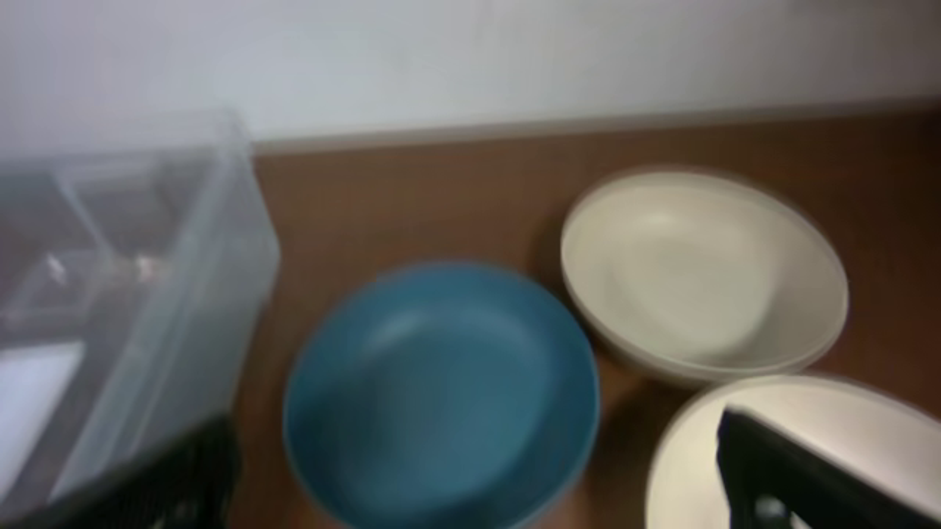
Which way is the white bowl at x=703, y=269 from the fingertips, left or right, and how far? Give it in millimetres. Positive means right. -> +205
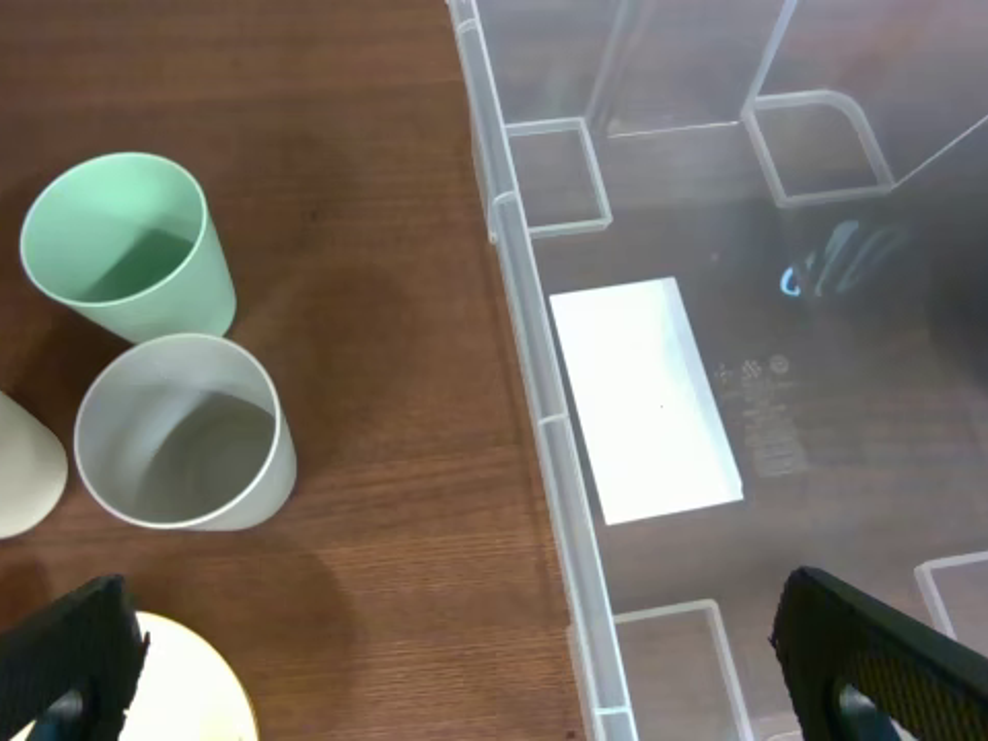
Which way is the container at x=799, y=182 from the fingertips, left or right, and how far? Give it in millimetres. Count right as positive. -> +200
